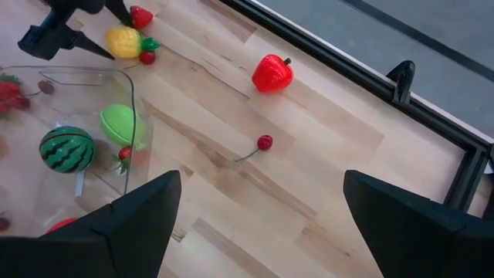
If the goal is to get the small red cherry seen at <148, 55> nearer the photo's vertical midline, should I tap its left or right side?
left

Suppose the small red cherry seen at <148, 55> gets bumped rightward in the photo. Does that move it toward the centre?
yes

